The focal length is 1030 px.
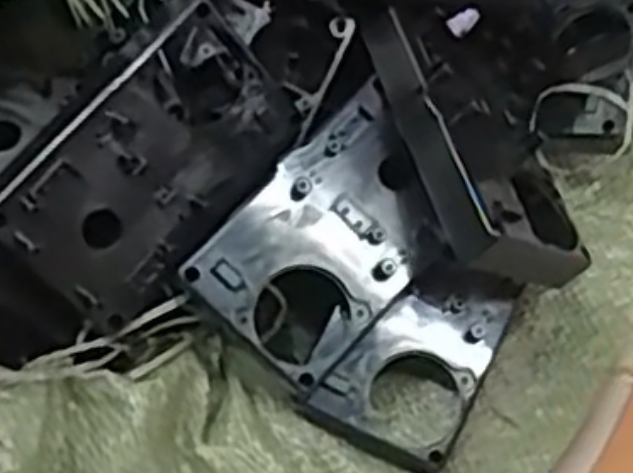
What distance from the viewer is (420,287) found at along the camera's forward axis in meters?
0.367

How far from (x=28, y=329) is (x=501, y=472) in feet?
0.555

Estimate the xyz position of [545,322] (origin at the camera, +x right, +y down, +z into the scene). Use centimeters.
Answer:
(8.9, 3.4, 39.5)

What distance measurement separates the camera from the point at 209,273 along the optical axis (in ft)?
1.129

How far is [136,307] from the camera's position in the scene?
35.2 cm

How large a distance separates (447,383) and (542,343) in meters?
0.042

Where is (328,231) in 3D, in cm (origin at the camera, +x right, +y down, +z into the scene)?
(0.4, -0.2, 35.0)

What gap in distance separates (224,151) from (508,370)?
0.437 feet

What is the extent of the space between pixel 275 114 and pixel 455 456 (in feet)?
0.452

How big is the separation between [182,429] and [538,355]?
135 millimetres

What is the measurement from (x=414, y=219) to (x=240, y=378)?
0.297 ft

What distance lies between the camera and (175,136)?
351mm

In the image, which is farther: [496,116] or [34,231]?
[496,116]

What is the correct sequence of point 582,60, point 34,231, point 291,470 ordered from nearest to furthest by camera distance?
point 34,231, point 291,470, point 582,60

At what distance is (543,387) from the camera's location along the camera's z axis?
1.261ft

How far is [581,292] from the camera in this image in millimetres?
399

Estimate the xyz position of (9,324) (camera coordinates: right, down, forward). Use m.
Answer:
(-0.098, 0.029, 0.347)

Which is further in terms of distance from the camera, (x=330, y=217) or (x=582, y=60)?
(x=582, y=60)

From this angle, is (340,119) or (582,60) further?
(582,60)

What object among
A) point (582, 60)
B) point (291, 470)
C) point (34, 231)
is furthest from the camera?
point (582, 60)

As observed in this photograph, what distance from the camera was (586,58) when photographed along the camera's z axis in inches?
16.84

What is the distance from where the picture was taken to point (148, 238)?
0.348 meters

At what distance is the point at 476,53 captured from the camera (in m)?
0.391
